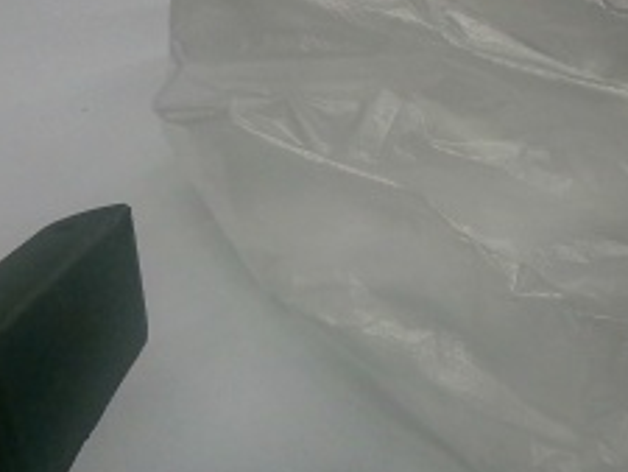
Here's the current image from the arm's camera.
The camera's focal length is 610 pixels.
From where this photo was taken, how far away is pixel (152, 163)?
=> around 8.8in
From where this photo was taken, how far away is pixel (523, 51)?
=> around 5.6in
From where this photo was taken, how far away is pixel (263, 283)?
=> around 7.0in
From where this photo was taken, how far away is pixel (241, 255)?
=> around 7.0in
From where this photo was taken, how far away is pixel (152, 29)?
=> around 11.6in
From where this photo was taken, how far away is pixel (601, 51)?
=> around 5.5in
